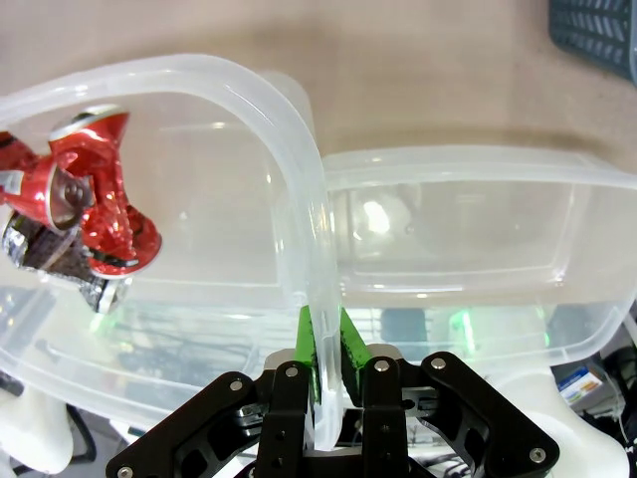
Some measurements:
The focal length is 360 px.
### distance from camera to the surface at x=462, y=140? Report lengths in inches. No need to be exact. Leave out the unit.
11

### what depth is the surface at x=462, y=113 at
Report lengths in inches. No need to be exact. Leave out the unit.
11

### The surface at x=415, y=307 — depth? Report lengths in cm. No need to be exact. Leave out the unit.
40

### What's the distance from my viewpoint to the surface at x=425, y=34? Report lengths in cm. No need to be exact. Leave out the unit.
24

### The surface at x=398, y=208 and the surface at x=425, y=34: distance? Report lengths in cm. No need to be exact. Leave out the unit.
16

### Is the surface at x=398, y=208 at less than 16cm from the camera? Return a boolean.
False

